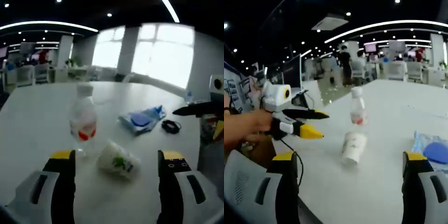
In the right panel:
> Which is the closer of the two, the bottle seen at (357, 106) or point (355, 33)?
Looks like the bottle seen at (357, 106).
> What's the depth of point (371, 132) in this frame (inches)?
The depth is 13.9 in.
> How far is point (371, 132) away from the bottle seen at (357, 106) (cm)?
Estimated: 13.2 cm.
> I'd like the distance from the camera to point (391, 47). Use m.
Roughly 2.247 m from the viewpoint.
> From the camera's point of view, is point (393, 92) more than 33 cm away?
Yes.
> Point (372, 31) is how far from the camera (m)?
Close to 3.512 m.
